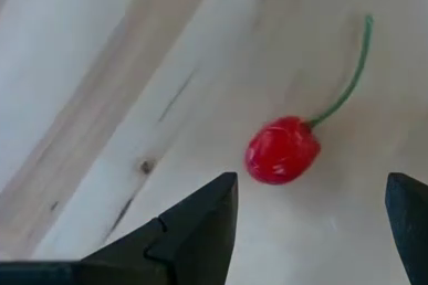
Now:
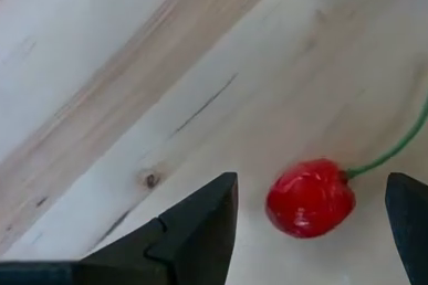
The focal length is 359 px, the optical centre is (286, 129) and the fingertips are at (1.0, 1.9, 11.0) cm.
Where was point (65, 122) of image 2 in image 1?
[63, 129]
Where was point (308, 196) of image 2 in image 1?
[276, 145]
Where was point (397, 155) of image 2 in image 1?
[347, 101]
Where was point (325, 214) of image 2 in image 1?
[295, 159]
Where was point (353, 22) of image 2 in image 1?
out of view
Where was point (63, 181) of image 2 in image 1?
[70, 184]
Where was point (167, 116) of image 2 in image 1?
[149, 108]
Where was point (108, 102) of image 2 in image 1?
[97, 105]
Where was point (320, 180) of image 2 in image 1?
[284, 130]
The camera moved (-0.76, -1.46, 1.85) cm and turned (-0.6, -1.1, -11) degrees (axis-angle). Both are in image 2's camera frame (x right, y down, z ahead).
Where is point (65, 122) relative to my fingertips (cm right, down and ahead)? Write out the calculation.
Match in image 1: (63, 129)
Lens distortion: small
Corrected for the turn = (63, 129) rotated by (0.6, 1.1, 11) degrees = (77, 84)
Shift in y = 84 - 122 = -38 px
Pixels from centre = 84 - 129 = -45 px
Depth = (focal length × move down - pixels from centre × move ahead) / shift = (359 × (-1.46) - (-45) × 1.85) / (-38) = (-524.14 - (-83.25)) / (-38) = -440.89 / (-38) = 11.6 cm
Right of the camera = (x - centre x) × depth / focal length = (65 - 286) × 11.6 / 359 = -7.1 cm
Down from the camera = (y - centre y) × depth / focal length = (122 - 129) × 11.6 / 359 = -0.2 cm
From the fingertips = (right, down, depth) - fingertips = (-7.1, -0.2, 11.6) - (1.0, 1.9, 11.0) = (-8.1, -2.1, 0.6) cm
Between the fingers? no
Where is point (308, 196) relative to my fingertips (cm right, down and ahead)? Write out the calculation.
Match in image 1: (276, 145)
Lens distortion: small
Corrected for the turn = (276, 145) rotated by (0.6, 1.1, 11) degrees = (280, 140)
Shift in y = 140 - 196 = -56 px
Pixels from centre = 140 - 129 = 11 px
Depth = (focal length × move down - pixels from centre × move ahead) / shift = (359 × (-1.46) - 11 × 1.85) / (-56) = (-524.14 - 20.35) / (-56) = -544.49 / (-56) = 9.7 cm
Right of the camera = (x - centre x) × depth / focal length = (308 - 286) × 9.7 / 359 = 0.6 cm
Down from the camera = (y - centre y) × depth / focal length = (196 - 129) × 9.7 / 359 = 1.8 cm
From the fingertips = (right, down, depth) - fingertips = (0.6, 1.8, 9.7) - (1.0, 1.9, 11.0) = (-0.4, -0.1, -1.3) cm
Between the fingers? yes
